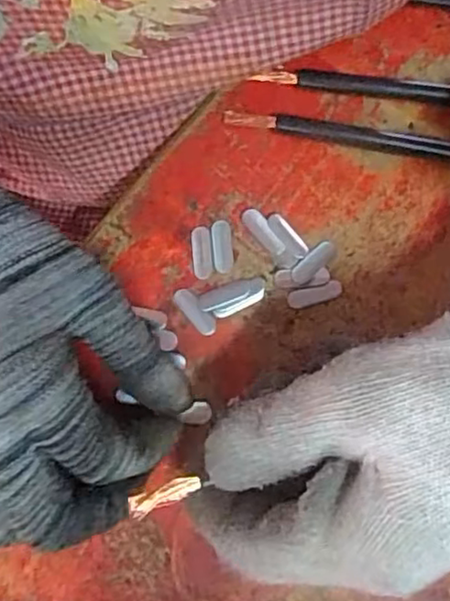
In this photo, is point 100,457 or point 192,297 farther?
point 192,297

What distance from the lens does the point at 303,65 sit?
0.920 feet

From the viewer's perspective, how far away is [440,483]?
179mm

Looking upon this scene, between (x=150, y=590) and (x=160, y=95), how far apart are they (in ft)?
0.669

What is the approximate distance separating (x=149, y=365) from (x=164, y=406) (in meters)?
0.017

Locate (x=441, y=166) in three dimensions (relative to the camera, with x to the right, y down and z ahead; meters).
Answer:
(0.094, -0.058, 0.273)

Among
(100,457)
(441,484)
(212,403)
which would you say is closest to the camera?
(441,484)

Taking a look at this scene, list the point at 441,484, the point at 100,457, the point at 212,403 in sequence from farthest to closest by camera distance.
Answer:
1. the point at 212,403
2. the point at 100,457
3. the point at 441,484

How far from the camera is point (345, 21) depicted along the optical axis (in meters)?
0.242

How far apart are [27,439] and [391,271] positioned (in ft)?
0.498

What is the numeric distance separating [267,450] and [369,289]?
9.1 cm

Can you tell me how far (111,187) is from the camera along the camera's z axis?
0.334 metres

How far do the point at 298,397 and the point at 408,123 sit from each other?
0.142 meters

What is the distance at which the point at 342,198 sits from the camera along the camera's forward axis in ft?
0.897

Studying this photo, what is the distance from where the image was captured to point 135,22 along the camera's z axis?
0.735 feet

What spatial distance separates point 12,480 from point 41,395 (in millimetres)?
32

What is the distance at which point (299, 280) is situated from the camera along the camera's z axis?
269 mm

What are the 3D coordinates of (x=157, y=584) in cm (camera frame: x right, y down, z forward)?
(-2.5, 10.4, 25.7)

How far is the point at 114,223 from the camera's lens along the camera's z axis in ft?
0.922

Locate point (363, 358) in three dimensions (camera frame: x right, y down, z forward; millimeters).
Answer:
(41, 17, 192)

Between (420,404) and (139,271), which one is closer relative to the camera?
(420,404)

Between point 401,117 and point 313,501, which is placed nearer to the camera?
point 313,501

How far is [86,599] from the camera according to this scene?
257 millimetres
